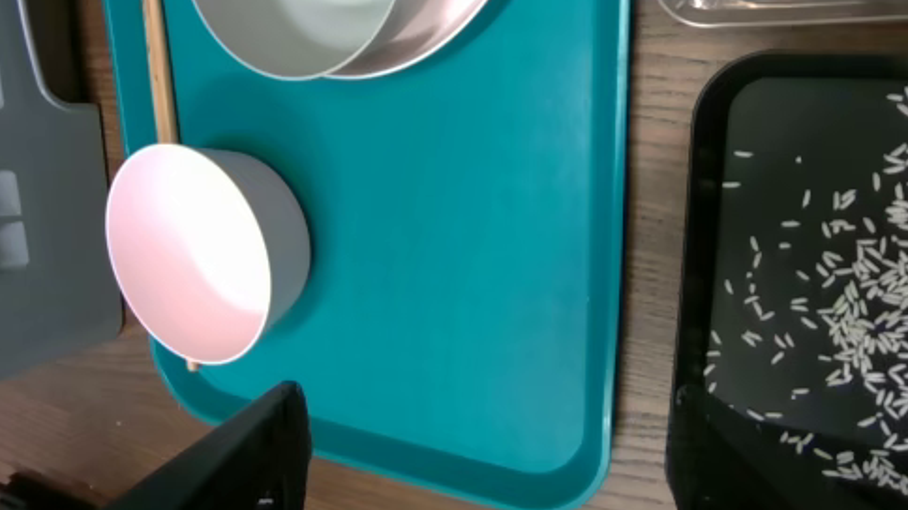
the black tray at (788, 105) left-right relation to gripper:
right
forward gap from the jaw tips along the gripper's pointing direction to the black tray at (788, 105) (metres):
0.156
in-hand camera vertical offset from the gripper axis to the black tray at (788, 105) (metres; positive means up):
0.005
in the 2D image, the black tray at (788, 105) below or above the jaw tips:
above
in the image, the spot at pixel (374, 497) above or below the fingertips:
below
